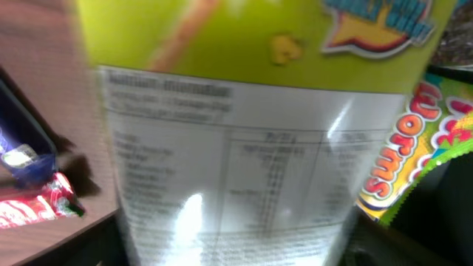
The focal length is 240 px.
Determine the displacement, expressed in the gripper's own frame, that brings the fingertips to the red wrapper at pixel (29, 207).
0.143 m to the left; 0.046 m down; 0.054 m forward

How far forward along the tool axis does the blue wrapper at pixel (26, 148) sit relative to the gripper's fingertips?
0.060 m

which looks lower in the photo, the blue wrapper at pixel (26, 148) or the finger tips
the finger tips

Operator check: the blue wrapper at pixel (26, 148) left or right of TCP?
left

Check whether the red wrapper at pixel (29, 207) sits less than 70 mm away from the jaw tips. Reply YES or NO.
NO

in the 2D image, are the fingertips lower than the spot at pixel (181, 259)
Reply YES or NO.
NO

